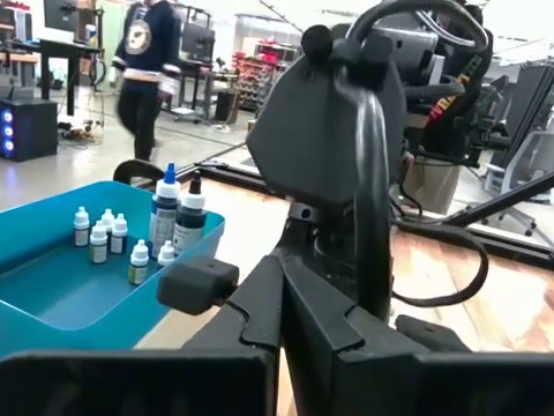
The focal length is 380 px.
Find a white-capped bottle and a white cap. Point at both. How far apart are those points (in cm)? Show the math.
White-capped bottle: at (118, 237), depth ≈ 45.5 cm
White cap: at (167, 249), depth ≈ 42.4 cm
Gap in the image plane ≈ 6.8 cm
Depth gap = 45.5 - 42.4 = 3.1 cm
Straight-line distance = sqrt(gap in the image plane^2 + depth gap^2) = sqrt(6.8^2 + 3.1^2) = 7.5 cm
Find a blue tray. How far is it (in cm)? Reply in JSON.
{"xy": [10, 290], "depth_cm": 36.6}
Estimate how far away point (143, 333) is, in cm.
34.7
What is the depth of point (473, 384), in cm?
3.5
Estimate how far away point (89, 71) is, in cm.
386.4
